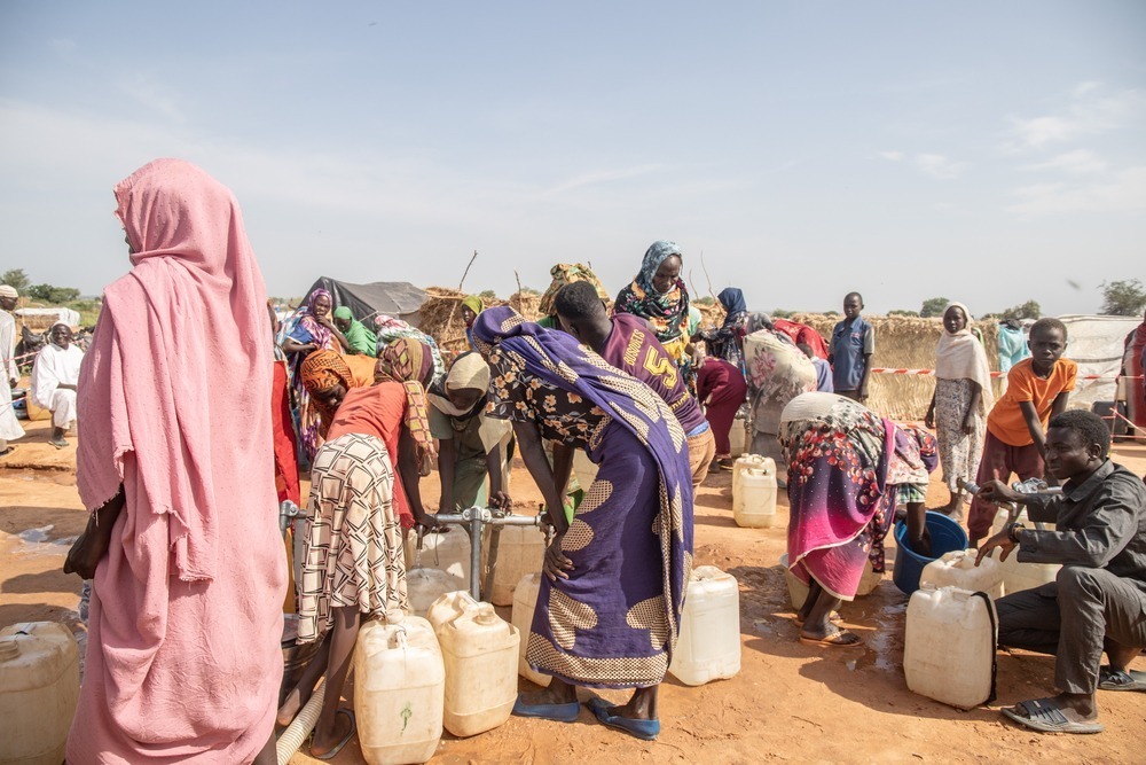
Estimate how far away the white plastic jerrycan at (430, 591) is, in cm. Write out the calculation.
Edge pixels: (406, 589), (467, 589)
Real span ≈ 30.9 cm
Span in the image = 467 - 406 = 61 px
Focal length ≈ 760 px
Depth = focal length · real span / span in the image = 760 · 30.9 / 61 = 385.0 cm
